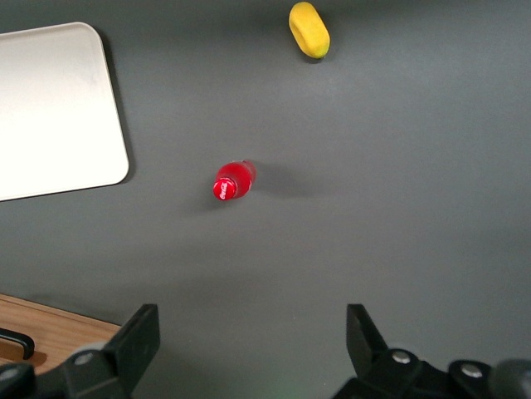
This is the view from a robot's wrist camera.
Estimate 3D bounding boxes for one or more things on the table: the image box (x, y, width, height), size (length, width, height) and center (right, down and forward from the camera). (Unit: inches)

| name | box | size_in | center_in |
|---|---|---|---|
| red bottle | [213, 160, 43, 40] | [2.0, 1.8, 5.9] | [-1.6, -1.4, 19.7] |

